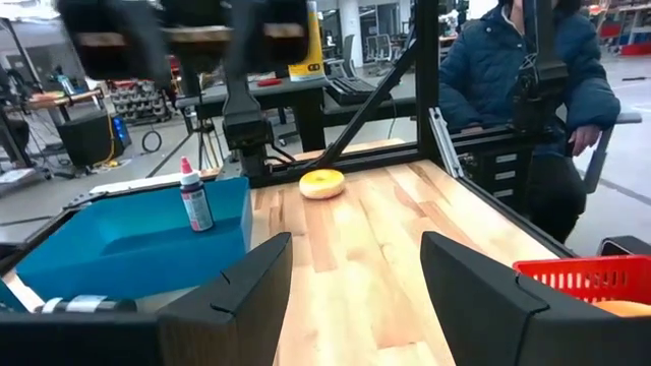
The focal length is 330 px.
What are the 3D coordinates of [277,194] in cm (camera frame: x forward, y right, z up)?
(62.3, -9.7, -1.7)

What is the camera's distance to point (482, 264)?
3.13 inches

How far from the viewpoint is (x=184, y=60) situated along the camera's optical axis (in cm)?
28.6

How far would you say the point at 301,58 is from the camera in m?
0.301

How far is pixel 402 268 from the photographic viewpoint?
386 millimetres

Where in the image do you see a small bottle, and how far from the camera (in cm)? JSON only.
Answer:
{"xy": [193, 198], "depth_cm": 50.2}

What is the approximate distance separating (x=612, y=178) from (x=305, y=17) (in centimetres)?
262.6

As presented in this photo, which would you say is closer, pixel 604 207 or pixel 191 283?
pixel 191 283

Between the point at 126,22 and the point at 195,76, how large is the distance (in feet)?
2.730

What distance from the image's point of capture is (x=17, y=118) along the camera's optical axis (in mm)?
3582

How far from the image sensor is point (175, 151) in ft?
12.273

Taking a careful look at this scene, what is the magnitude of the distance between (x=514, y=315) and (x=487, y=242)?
387mm

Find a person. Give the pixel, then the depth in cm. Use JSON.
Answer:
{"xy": [485, 73], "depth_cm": 120.2}

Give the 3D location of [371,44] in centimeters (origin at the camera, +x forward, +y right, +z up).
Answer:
(427.2, 56.4, 184.6)

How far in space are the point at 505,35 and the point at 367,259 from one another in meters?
1.129

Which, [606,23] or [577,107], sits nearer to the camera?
[577,107]

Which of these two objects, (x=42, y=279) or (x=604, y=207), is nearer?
(x=42, y=279)

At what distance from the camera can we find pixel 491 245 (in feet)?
1.326

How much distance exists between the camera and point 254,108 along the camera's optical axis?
2.006 feet
